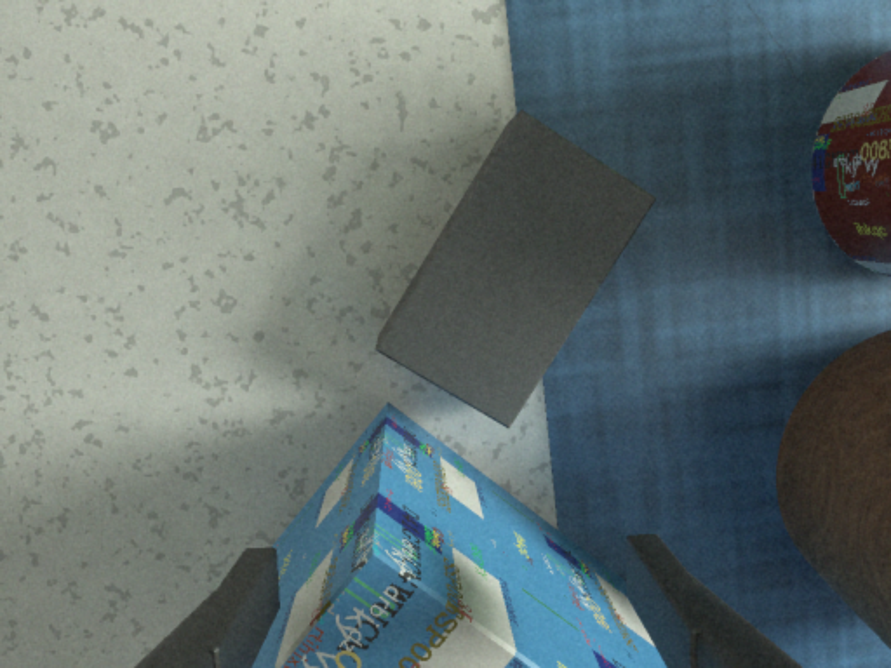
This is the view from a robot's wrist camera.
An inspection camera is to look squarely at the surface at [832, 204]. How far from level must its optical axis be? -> About 0°
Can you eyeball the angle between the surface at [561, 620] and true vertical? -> About 0°
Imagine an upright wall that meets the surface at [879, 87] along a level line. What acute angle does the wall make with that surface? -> About 0°
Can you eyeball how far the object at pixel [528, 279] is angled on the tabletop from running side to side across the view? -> About 58°
